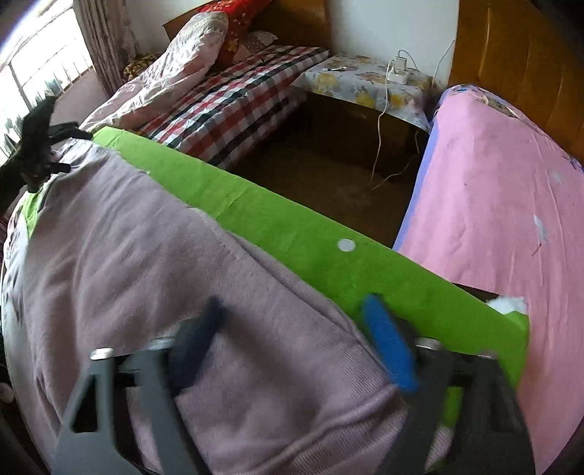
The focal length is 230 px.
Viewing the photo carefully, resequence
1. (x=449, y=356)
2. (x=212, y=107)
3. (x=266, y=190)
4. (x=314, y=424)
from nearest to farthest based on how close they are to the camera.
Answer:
(x=449, y=356) < (x=314, y=424) < (x=266, y=190) < (x=212, y=107)

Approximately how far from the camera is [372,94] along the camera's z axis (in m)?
0.649

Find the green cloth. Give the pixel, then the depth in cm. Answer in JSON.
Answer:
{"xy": [329, 270], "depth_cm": 13.8}

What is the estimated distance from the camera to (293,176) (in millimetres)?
983

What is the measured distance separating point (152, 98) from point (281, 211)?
918 mm

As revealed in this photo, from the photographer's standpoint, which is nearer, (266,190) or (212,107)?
(266,190)

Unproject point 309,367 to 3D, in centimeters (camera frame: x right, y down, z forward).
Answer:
(0.8, 6.3, 10.1)

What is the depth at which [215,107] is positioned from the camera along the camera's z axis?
2.070 ft

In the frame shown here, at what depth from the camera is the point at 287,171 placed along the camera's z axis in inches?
39.40

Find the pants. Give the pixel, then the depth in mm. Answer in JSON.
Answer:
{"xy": [277, 365], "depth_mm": 104}

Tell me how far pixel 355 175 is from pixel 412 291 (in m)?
0.900

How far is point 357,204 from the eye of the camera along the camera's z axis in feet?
2.868

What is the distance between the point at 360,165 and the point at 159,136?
84.2 cm

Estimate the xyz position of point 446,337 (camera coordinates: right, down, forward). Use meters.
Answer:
(0.095, 0.058, 0.107)

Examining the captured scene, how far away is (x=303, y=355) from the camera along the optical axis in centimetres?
10.4

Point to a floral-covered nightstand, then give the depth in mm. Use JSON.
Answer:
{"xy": [365, 84], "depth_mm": 646}

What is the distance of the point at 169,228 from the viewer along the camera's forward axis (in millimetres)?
149

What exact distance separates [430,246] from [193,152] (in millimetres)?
671

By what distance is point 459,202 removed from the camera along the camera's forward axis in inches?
10.78

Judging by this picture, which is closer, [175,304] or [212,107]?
[175,304]
